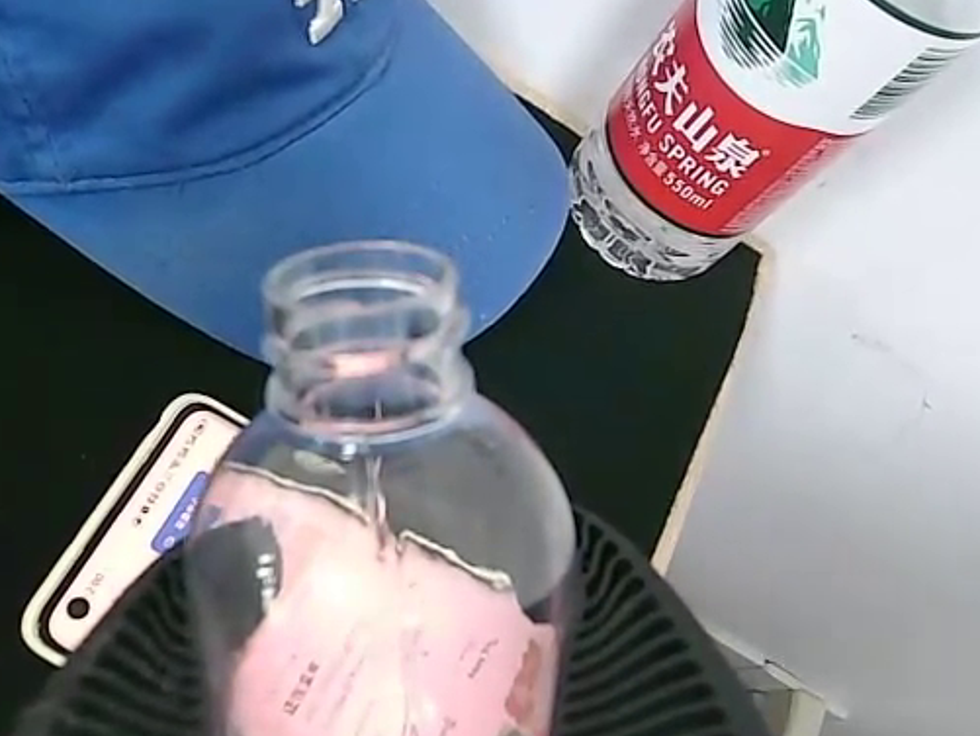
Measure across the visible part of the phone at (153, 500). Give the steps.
Physical size ~ 7.4 cm
Opposite edges: (41, 658), (222, 404)
Apparent size = sqrt((222 - 41)**2 + (658 - 404)**2) = 312 px
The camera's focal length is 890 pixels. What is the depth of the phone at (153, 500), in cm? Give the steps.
Distance from the camera = focal length * physical size / apparent size = 890 * 7.4 / 312 = 21.1 cm
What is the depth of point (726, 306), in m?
0.306
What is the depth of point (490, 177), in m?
0.259
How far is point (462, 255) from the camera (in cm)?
25.0
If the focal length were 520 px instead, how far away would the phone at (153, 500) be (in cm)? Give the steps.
Distance from the camera = focal length * physical size / apparent size = 520 * 7.4 / 312 = 12.3 cm
